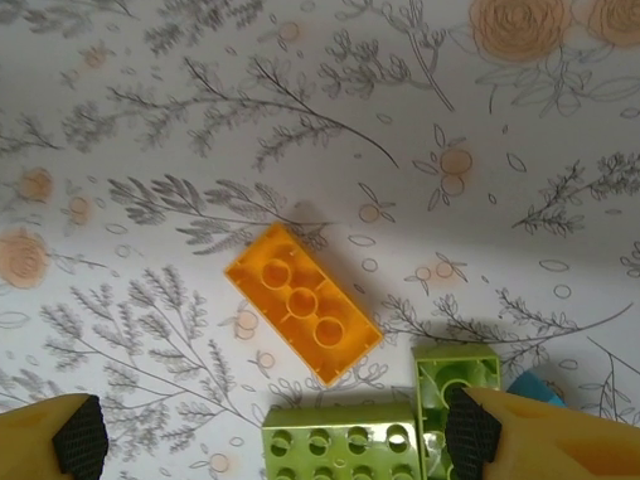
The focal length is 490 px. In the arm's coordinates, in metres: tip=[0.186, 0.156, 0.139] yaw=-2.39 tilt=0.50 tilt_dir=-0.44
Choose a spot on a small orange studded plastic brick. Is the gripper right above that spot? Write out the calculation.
Small orange studded plastic brick: at (304, 304)
Spot straight below the gripper: (325, 318)
Error right in the image ≈ -0.009 m
Error up in the image ≈ 0.005 m
Image right, in the arm's axes = (cos(yaw), sin(yaw)) = (cos(-2.39), sin(-2.39)) = (-0.731, -0.683)
Image up, in the arm's axes = (-sin(yaw), cos(yaw)) = (0.683, -0.731)
Move = error right × image right + error up × image up = -0.009 × (-0.731, -0.683) + 0.005 × (0.683, -0.731) = (0.010, 0.002) m
Goal = tip + move = (0.186, 0.156) + (0.010, 0.002) = (0.196, 0.158) m
Length of the move = √(0.010² + 0.002²) = 0.010 m
Lined up (within 0.02 m)? 0.010 < 0.02, so yes
